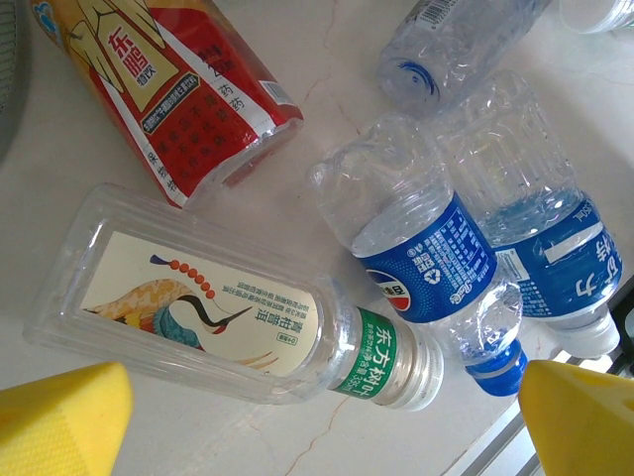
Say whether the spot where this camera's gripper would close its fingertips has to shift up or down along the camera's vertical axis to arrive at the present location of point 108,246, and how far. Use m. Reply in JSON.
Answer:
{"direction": "up", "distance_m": 0.032}

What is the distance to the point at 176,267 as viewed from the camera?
0.127 meters

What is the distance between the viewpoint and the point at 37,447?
6.6 centimetres

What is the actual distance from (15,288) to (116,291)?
80 millimetres

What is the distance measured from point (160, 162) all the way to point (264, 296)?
60 millimetres

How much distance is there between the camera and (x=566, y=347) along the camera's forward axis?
0.725ft

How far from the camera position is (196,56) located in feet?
0.431

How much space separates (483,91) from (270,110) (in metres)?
0.103

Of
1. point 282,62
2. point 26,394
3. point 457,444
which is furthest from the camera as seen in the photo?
point 457,444

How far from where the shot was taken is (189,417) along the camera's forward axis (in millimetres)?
184

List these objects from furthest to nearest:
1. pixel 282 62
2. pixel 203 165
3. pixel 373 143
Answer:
pixel 282 62, pixel 373 143, pixel 203 165

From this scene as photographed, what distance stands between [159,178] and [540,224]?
0.556ft

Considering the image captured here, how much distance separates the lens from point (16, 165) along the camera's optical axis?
16.5cm

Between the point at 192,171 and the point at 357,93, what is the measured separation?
0.394ft

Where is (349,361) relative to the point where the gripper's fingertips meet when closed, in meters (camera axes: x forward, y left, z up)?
(0.066, -0.011, -0.016)

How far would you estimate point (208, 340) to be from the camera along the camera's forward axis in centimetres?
13.1

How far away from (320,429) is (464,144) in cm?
16.1

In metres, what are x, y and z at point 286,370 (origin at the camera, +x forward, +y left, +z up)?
(0.143, 0.011, -0.049)

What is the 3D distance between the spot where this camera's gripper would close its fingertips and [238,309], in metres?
0.051

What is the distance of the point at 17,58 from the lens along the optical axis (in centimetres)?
16.7

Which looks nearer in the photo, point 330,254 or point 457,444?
point 330,254

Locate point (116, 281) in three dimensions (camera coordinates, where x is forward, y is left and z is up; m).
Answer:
(0.119, 0.062, -0.013)

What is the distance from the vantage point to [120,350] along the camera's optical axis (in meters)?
0.122

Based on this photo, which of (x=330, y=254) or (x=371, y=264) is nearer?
(x=371, y=264)

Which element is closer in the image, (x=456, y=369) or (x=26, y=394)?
(x=26, y=394)

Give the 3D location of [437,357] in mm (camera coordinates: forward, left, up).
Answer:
(180, -56, -56)

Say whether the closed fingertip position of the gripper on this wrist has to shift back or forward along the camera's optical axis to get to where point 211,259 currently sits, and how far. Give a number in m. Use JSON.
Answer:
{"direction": "forward", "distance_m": 0.039}
